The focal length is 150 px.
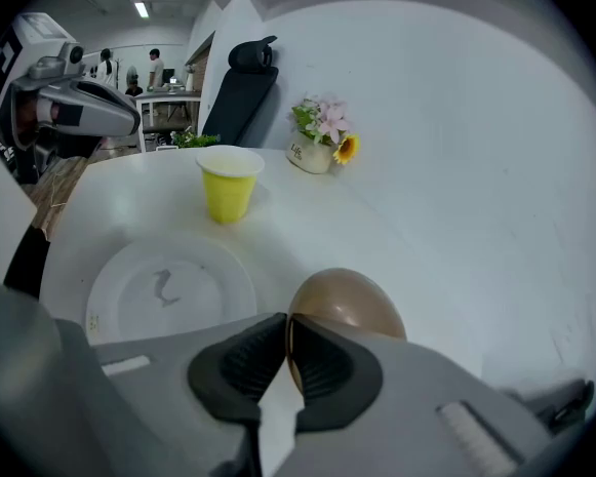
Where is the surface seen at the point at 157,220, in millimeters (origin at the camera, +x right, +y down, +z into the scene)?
(-171, -22, 148)

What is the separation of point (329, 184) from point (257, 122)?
59.1 cm

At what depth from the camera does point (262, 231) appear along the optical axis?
19.7 cm

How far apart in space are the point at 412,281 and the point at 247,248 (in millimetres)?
280

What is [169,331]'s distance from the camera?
3.55 inches

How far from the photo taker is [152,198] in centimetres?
16.3

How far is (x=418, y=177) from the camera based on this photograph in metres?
0.275

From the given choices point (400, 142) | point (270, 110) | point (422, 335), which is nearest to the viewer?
point (422, 335)

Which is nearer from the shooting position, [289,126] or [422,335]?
[422,335]

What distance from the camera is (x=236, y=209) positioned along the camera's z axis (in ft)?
0.574

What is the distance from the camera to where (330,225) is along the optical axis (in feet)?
0.849

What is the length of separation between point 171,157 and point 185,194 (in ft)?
0.459

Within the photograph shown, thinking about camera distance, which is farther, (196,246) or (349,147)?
(349,147)

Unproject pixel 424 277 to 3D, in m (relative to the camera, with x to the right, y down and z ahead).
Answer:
(0.255, 0.078, 0.261)

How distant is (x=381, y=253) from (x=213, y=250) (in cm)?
25.8

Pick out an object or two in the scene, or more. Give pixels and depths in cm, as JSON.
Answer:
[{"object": "brown bowl", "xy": [346, 303], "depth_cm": 12.8}, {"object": "yellow cup", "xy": [229, 184], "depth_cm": 13.9}, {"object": "white plate", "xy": [171, 284], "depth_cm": 11.3}]

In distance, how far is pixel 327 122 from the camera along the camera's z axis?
264 millimetres

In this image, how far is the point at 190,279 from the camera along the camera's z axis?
4.86 inches
